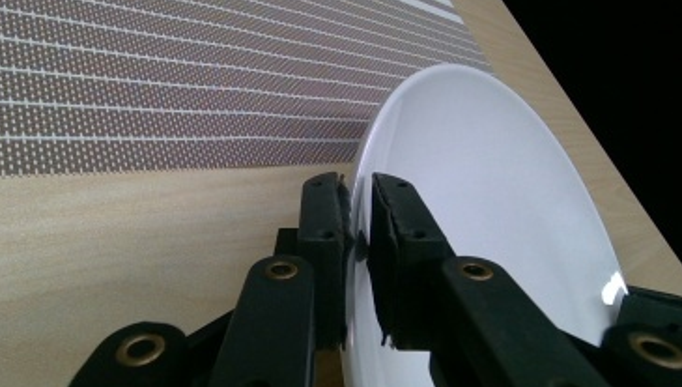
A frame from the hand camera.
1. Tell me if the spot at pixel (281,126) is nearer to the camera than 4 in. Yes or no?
No
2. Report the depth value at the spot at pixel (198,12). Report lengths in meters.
0.187 m
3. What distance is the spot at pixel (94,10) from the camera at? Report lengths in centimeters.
15.2 cm
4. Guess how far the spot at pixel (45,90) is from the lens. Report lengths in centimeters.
12.7 cm
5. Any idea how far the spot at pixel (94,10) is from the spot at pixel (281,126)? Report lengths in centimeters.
8.6 cm
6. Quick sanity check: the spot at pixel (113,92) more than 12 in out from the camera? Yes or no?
No
